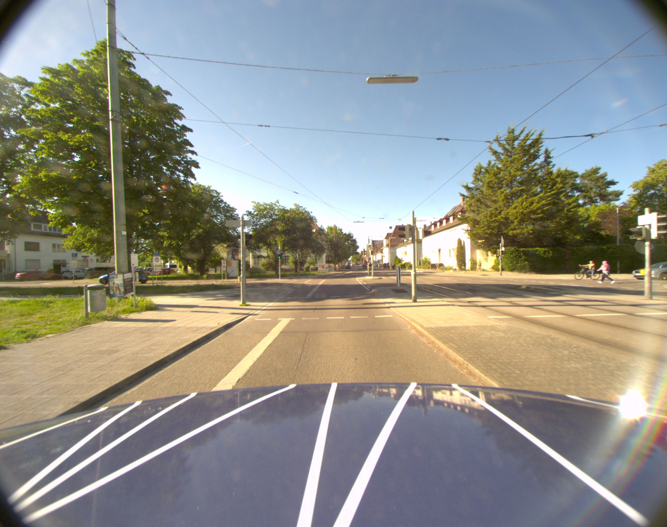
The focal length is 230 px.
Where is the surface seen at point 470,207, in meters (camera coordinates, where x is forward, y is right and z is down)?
(28.60, 16.56, -7.16)

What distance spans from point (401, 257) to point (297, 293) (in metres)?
69.7

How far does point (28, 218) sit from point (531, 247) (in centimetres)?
4633

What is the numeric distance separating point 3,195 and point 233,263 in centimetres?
1713

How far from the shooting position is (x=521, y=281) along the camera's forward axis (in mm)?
19023

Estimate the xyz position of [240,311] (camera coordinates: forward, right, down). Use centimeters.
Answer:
(865, -348, 167)

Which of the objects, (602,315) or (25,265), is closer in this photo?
(602,315)

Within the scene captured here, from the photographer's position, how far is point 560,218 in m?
23.6

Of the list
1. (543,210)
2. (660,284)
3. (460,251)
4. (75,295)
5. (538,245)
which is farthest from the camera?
(460,251)

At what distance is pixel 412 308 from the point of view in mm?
8260

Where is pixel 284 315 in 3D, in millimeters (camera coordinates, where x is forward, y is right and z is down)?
(7979, -1722, 1672)

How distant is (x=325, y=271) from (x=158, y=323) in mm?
37092

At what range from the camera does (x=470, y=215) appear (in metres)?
31.7

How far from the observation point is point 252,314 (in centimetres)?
821

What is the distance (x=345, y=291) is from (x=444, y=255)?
35218mm

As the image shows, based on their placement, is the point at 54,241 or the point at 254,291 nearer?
the point at 254,291

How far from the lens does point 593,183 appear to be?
41653 mm

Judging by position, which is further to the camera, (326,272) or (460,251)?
(326,272)

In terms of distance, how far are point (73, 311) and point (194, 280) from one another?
20478 millimetres

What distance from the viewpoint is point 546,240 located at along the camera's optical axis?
26.5 metres

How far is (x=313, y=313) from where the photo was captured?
8.19m

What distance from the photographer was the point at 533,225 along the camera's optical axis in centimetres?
2659

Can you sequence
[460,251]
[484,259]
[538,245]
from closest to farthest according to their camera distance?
[538,245]
[484,259]
[460,251]
